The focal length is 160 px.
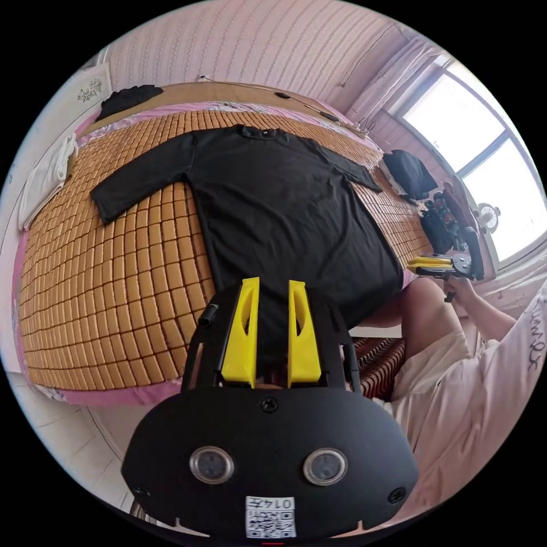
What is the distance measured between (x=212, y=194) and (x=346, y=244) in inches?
12.54

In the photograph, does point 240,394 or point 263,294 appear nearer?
point 240,394

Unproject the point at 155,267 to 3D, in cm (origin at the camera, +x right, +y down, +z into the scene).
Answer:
(-19.5, -1.8, 21.8)

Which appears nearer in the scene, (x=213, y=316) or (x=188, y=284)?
(x=213, y=316)

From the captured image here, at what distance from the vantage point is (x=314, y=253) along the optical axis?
31.8 cm

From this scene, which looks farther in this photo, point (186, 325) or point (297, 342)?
point (186, 325)

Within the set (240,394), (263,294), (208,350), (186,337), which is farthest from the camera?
(263,294)

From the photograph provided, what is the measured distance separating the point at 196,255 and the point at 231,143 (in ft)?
1.203

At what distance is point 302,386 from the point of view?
60 millimetres

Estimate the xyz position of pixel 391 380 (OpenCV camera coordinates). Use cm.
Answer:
(29.7, 26.1, 30.1)

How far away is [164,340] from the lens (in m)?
0.193

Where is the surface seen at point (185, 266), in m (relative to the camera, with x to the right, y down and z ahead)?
(-0.146, -0.019, 0.235)

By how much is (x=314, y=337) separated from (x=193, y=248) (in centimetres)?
24.6

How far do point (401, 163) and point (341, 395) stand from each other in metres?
1.030

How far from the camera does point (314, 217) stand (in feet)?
1.156

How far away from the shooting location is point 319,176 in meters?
0.427

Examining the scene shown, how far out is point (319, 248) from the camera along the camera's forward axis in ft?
1.074

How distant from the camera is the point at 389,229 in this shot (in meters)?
0.471

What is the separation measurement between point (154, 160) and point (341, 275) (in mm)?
529

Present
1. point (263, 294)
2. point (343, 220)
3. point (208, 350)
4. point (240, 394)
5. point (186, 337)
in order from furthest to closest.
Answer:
point (343, 220) → point (263, 294) → point (186, 337) → point (208, 350) → point (240, 394)

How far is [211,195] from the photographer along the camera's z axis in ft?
0.926

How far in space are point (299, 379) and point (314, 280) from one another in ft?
0.823

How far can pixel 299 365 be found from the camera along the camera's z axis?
0.065 m
